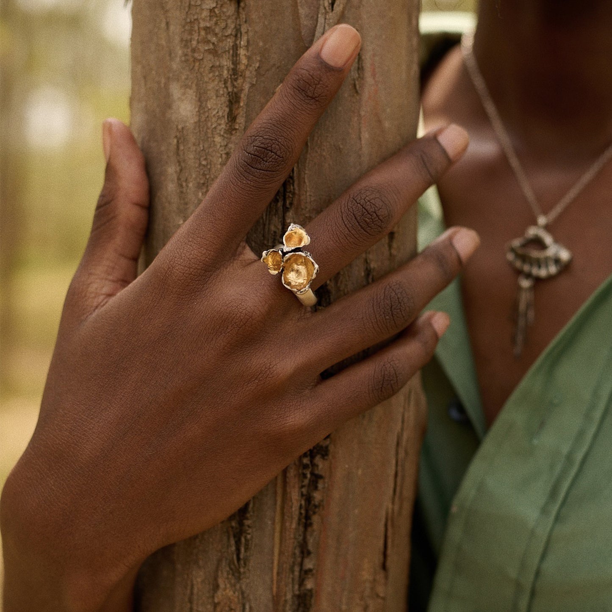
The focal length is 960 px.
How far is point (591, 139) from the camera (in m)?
0.46
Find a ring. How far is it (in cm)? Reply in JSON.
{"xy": [294, 264], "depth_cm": 29.9}
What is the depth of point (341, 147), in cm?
32.1
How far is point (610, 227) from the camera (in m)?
0.43
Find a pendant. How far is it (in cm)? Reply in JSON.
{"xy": [531, 270], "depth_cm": 43.9}
